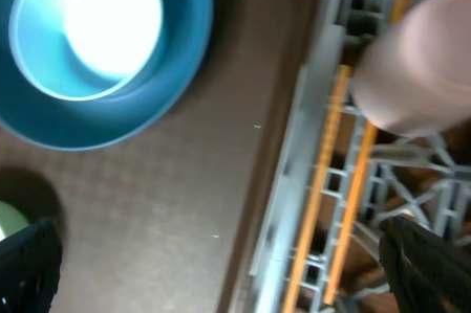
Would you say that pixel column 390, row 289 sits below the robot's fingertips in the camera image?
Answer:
yes
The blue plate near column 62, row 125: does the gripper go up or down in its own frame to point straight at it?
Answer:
down
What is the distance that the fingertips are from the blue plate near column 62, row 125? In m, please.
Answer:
0.221 m
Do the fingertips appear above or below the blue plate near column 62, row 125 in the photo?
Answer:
below
